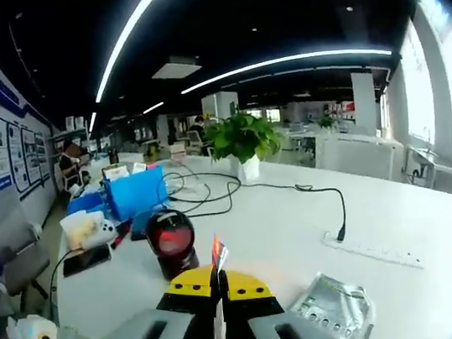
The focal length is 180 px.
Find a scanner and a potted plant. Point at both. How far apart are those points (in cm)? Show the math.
Scanner: at (172, 242), depth ≈ 28.3 cm
Potted plant: at (243, 143), depth ≈ 73.0 cm
Difference in the image plane ≈ 31.2 cm
Depth difference = 73.0 - 28.3 = 44.7 cm
Total distance = sqrt(difference in the image plane^2 + depth difference^2) = sqrt(31.2^2 + 44.7^2) = 54.5 cm
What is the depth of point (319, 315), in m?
0.17
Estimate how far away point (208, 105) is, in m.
5.41
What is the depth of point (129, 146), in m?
5.26
